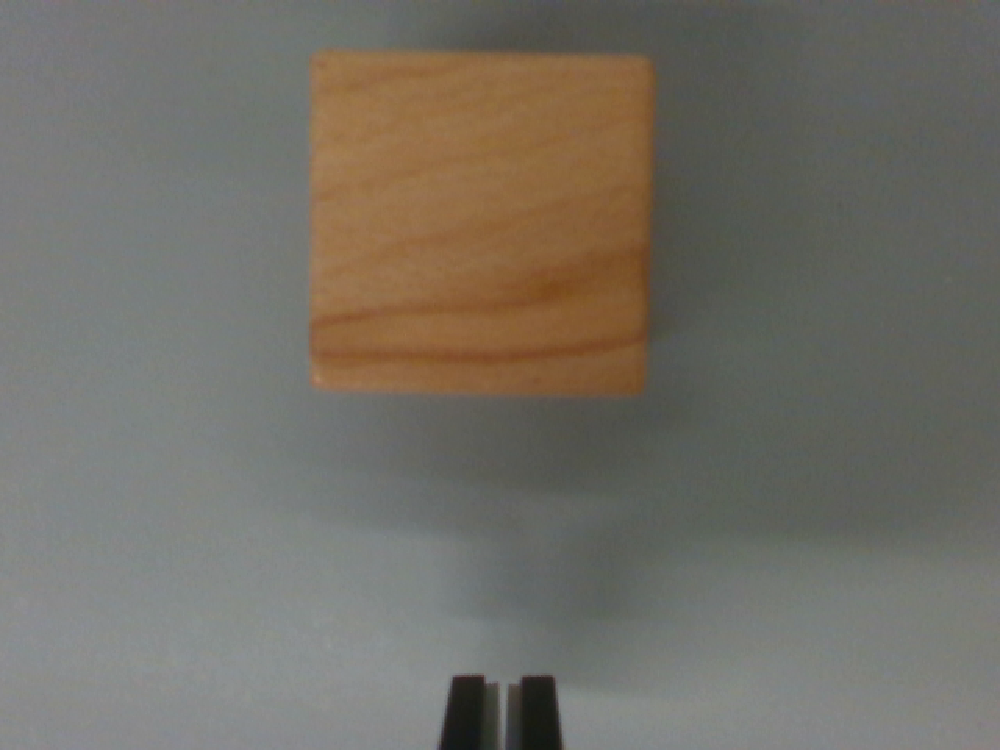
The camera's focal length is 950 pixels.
true width of the light wooden cube near 480,222: 43 mm.
the light wooden cube near 480,222 observed depth: 122 mm.
the pale grey tabletop near 157,547 camera depth: 169 mm.
